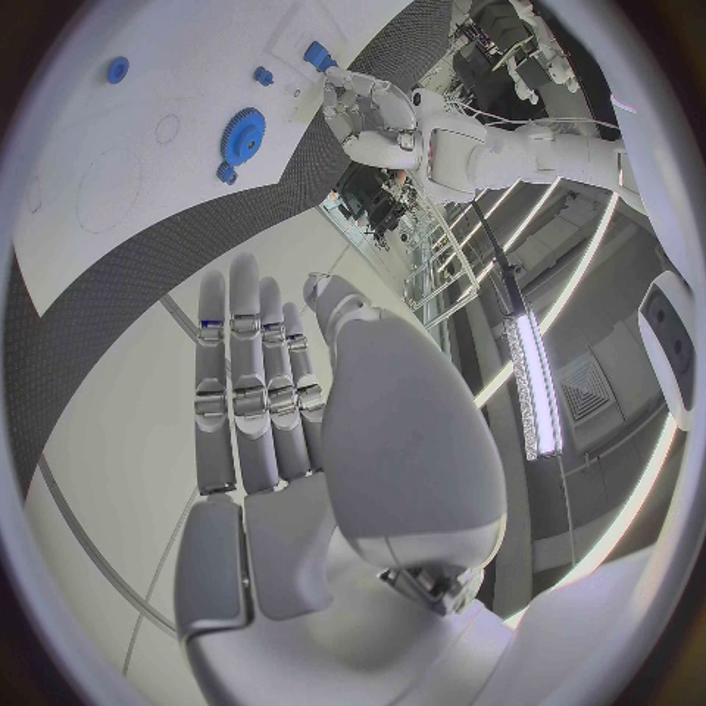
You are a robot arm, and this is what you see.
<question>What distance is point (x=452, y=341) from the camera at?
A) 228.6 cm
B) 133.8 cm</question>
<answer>A) 228.6 cm</answer>
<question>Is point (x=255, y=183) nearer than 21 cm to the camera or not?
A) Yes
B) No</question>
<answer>B) No</answer>
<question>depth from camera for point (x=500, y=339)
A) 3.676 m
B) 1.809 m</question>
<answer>B) 1.809 m</answer>
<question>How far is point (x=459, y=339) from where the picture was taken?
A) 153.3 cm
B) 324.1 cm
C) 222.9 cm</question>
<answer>C) 222.9 cm</answer>
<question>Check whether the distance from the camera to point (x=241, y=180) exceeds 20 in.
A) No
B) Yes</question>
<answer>A) No</answer>
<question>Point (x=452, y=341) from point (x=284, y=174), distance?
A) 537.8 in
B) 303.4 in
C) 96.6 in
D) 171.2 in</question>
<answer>C) 96.6 in</answer>
